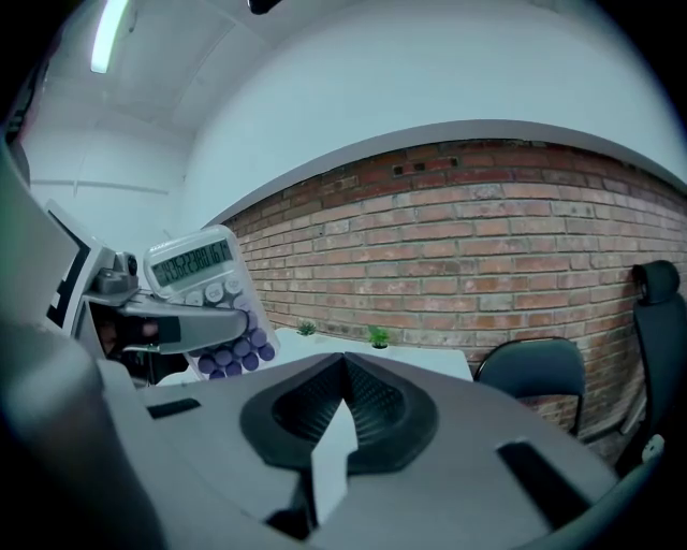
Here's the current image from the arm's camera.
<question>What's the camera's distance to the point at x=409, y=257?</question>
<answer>0.502 meters</answer>
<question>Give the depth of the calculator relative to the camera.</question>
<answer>0.110 meters</answer>
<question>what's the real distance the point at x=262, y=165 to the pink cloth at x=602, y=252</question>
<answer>I don't see a pink cloth.</answer>
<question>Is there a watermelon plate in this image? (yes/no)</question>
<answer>no</answer>
